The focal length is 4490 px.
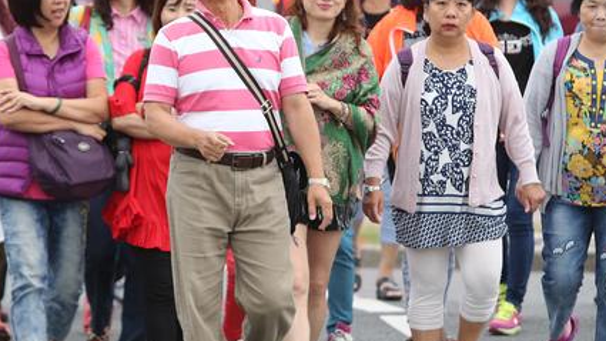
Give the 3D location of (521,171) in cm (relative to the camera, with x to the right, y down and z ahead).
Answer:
(89, 1, 1830)

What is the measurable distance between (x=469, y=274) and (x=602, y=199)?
2.57 feet

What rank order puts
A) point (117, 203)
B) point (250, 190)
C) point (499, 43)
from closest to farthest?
point (250, 190) → point (117, 203) → point (499, 43)

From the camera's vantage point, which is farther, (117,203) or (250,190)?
(117,203)

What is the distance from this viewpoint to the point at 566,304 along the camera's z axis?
19.0 metres

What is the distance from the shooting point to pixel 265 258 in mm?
15671

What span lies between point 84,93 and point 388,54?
289 centimetres

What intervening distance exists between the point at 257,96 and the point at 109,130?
9.79 ft

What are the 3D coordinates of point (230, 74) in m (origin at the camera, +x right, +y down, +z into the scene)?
(-0.25, -0.33, 15.55)

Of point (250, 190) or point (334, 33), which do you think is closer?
point (250, 190)

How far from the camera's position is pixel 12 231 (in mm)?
17887

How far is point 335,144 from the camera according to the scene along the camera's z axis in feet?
60.7

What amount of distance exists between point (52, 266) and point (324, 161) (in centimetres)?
120

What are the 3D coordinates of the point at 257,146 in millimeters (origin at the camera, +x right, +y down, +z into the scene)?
(-159, -84, 15633)

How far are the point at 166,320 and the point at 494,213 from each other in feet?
4.66

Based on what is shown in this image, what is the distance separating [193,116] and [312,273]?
329cm

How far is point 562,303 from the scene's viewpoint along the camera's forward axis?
748 inches

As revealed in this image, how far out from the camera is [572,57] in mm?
19004

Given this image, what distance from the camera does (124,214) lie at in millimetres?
18279

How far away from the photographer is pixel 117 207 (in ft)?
60.4

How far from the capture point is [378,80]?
62.8 feet

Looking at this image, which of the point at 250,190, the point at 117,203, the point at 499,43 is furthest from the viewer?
the point at 499,43
